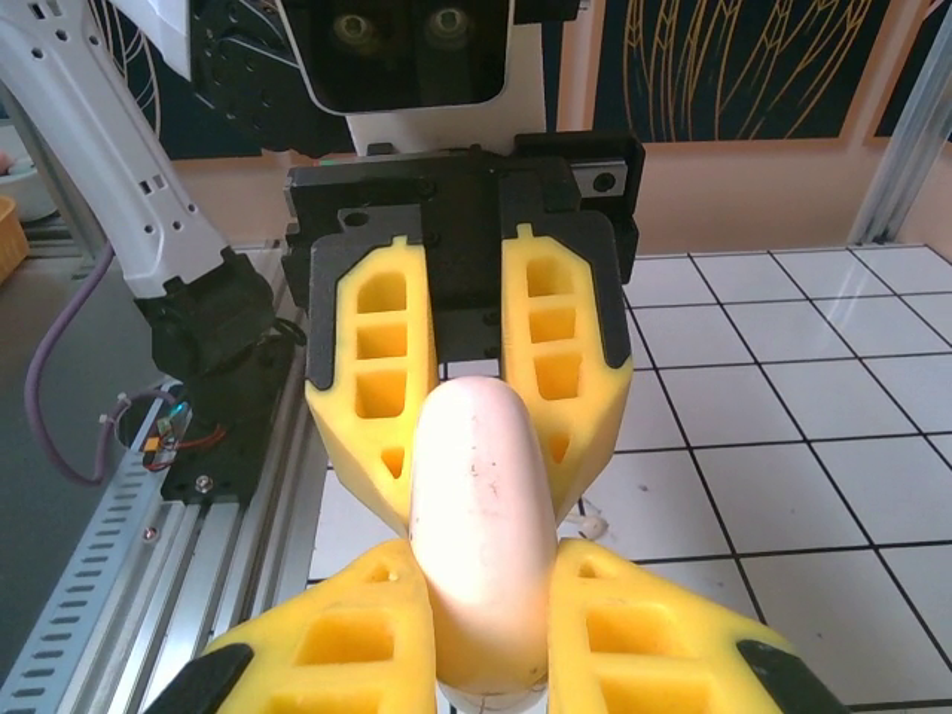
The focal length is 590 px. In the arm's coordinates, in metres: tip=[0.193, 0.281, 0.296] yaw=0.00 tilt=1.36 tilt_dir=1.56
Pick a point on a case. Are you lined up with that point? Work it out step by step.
Case: pixel (476, 506)
Where the gripper would land, going straight down: (488, 580)
Offset right in the picture: about -0.002 m
Offset up in the picture: about 0.001 m
Picture right, in the arm's axes = (cos(yaw), sin(yaw)) = (cos(0.00), sin(0.00)) = (1.000, 0.000)
Picture up, in the arm's axes = (-sin(yaw), cos(yaw)) = (0.000, 1.000)
Move = offset right * picture right + offset up * picture up = -0.002 * (1.000, 0.000) + 0.001 * (0.000, 1.000) = (-0.002, 0.001) m
Goal = tip + move = (0.193, 0.281) + (-0.002, 0.001) = (0.191, 0.282) m
Distance to move = sqrt((-0.002)^2 + 0.001^2) = 0.002 m
Lined up (within 0.02 m)? 0.002 < 0.02, so yes
